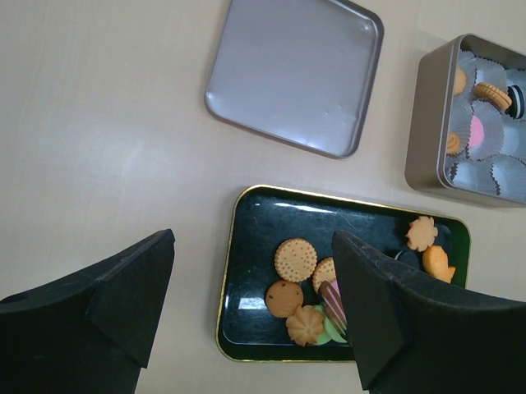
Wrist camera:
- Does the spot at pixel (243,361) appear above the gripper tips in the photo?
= Nope.
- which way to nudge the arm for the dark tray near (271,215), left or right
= right
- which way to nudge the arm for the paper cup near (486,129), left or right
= right
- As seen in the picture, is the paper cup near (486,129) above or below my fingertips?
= Above.
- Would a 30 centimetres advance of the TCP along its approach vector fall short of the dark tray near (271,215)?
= Nope.
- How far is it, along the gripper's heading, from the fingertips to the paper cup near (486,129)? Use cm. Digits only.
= 25.7
